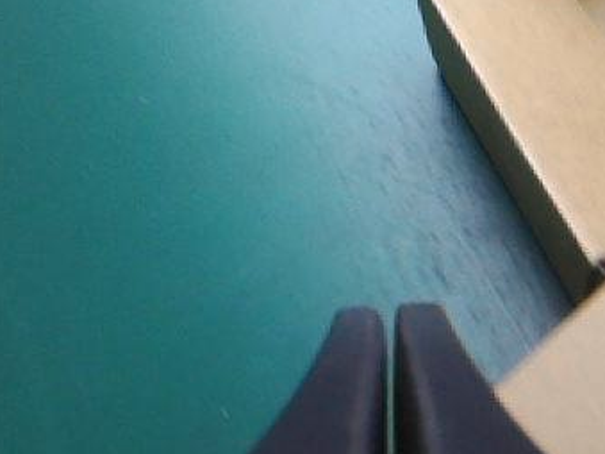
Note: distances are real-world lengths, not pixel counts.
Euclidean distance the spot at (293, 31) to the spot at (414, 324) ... 42.5 cm.
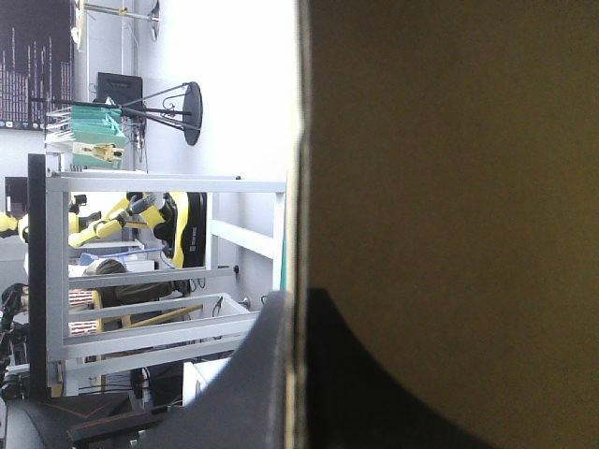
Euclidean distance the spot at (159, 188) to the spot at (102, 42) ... 332.1 cm.
